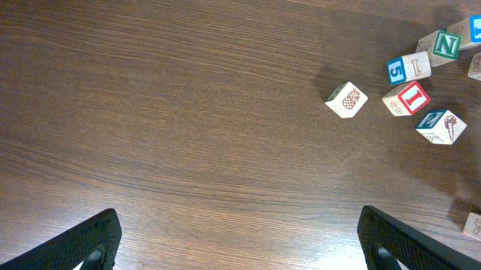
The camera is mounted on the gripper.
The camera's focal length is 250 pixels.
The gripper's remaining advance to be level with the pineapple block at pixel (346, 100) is 20.1 centimetres.
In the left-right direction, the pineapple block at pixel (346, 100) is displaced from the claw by 12.3 centimetres to the right.
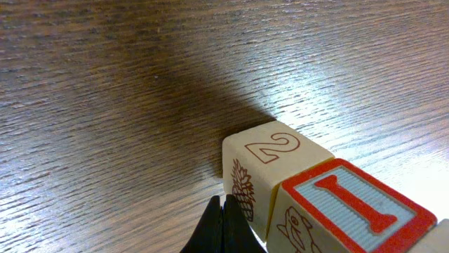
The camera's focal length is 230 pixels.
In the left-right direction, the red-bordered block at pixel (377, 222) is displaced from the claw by 4.1 centimetres to the right.
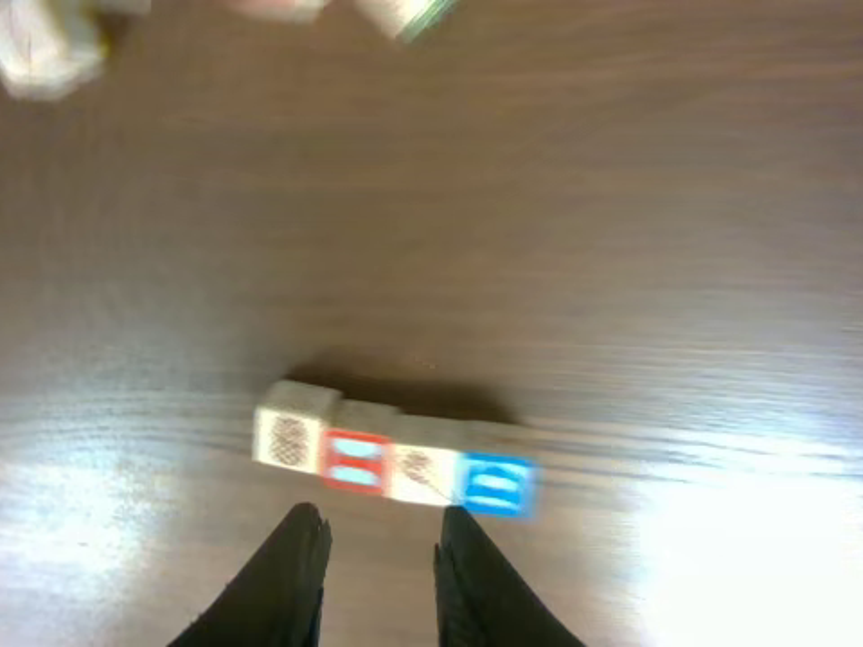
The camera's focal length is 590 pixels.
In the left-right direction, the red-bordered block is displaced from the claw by 1.0 centimetres to the left.
